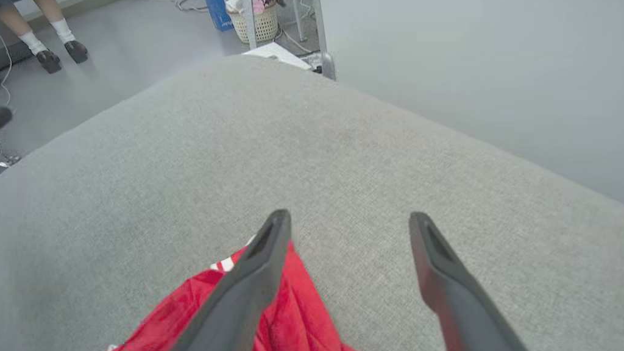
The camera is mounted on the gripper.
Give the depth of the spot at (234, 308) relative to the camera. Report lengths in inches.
About 2.8 in.
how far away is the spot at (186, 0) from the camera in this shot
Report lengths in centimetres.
Estimated at 241.2 cm.
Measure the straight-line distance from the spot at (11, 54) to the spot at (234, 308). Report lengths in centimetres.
~294.3 cm
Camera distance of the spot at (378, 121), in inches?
Looks like 14.9 in.
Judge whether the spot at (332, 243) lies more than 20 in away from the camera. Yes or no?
no
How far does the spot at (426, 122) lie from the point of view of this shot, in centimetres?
About 37.9 cm from the camera.
